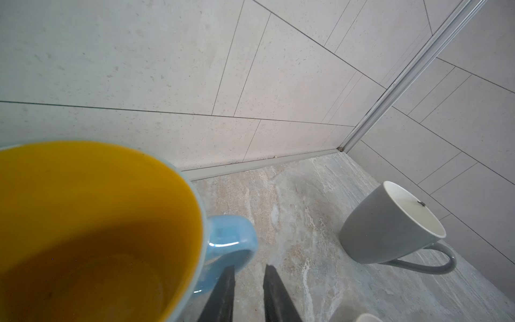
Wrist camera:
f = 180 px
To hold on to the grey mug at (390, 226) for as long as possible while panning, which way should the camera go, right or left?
right
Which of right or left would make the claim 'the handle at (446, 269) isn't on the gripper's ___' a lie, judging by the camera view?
right
